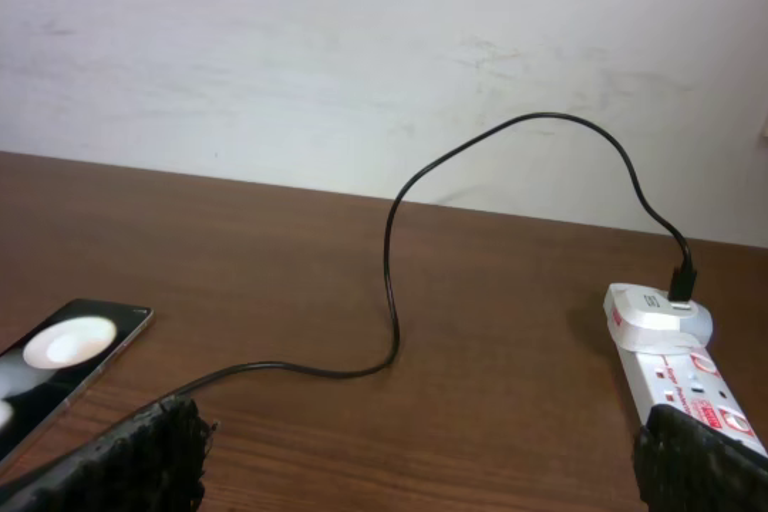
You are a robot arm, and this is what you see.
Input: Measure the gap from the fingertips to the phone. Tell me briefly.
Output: 0.337m, roughly.
